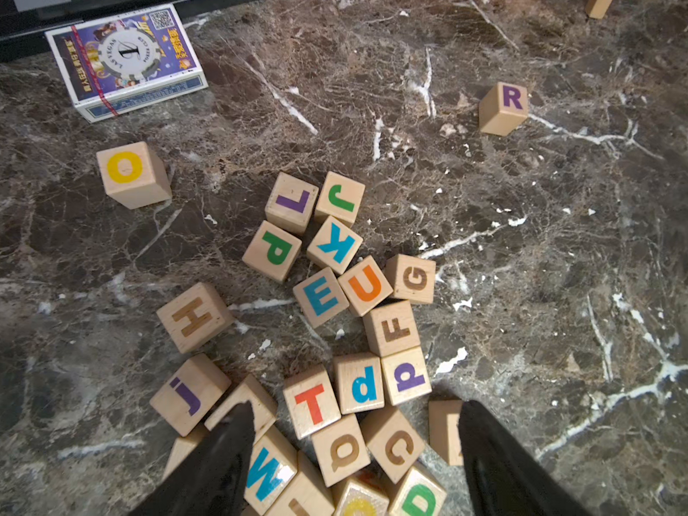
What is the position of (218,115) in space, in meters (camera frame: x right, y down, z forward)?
(-0.102, -0.109, 0.236)

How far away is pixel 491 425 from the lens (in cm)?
7.9

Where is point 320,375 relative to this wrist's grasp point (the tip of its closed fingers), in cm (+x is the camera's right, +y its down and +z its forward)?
(-1.8, 2.2, 9.1)

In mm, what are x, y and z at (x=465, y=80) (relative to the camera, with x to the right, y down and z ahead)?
(121, -165, 279)

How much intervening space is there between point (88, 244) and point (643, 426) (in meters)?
0.46

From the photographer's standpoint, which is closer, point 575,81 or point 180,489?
point 180,489

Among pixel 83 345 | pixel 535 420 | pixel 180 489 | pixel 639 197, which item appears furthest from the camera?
pixel 639 197

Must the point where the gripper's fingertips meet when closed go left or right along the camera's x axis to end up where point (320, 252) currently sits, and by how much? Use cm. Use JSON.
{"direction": "left", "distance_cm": 1.9}

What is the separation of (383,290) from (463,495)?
0.15 meters

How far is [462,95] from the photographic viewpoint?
0.28m

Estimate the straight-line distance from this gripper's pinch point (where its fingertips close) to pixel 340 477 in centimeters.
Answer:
11.1

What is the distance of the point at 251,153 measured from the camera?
235mm

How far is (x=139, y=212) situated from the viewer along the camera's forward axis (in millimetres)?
215

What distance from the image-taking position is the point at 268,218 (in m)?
0.21

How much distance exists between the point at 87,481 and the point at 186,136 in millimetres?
224

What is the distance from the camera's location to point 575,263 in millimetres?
264

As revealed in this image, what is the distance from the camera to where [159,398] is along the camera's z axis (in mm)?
172

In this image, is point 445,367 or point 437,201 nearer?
point 445,367

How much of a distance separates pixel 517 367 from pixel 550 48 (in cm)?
31.8

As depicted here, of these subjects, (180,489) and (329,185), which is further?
(329,185)

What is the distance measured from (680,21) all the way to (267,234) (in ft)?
1.86

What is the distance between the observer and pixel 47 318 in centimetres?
19.6

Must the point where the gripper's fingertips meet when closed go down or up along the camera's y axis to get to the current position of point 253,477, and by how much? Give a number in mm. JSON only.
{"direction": "down", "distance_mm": 70}

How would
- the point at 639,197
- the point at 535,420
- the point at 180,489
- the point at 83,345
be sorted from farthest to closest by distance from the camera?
the point at 639,197
the point at 535,420
the point at 83,345
the point at 180,489

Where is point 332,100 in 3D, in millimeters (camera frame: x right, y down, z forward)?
(-10, -131, 253)

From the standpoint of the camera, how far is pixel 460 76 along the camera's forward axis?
0.917 ft

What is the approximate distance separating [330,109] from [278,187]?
96 mm
